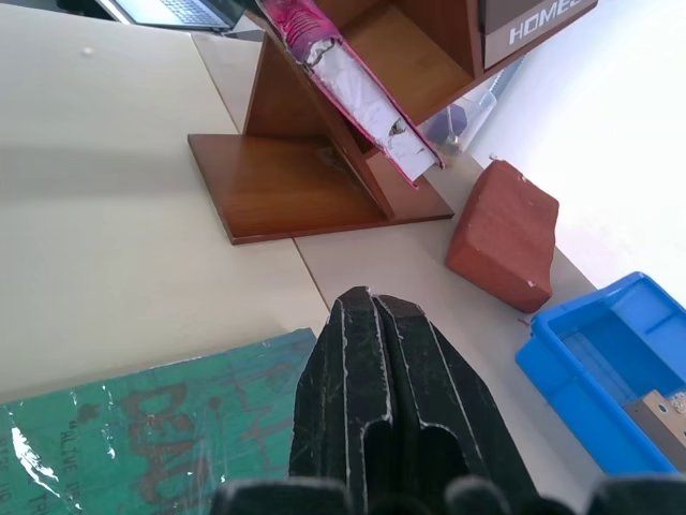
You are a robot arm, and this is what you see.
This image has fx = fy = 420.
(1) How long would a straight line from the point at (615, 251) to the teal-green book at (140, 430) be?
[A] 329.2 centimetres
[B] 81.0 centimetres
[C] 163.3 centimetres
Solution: [B]
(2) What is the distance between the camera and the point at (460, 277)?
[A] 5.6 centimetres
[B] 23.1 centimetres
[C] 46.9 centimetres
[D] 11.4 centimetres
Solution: [C]
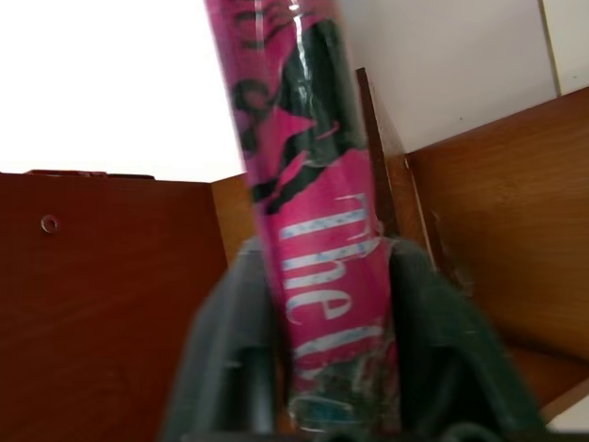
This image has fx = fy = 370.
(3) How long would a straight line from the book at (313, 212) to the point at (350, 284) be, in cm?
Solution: 1.4 centimetres.
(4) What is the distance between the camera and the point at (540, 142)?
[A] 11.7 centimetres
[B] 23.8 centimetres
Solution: [B]
